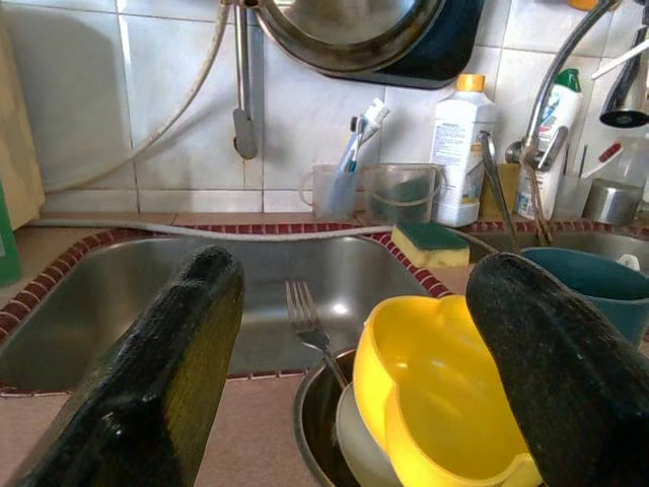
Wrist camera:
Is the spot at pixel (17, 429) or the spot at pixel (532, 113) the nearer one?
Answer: The spot at pixel (17, 429) sits closer.
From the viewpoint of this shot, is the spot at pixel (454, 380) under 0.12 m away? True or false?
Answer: False.
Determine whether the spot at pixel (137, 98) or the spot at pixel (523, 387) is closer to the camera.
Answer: The spot at pixel (523, 387) is closest.
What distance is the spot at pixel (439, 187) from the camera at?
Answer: It's roughly 0.639 m from the lens.
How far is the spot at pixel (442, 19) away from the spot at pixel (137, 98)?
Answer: That's roughly 0.447 m.
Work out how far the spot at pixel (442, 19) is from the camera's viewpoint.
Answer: Its depth is about 0.576 m.
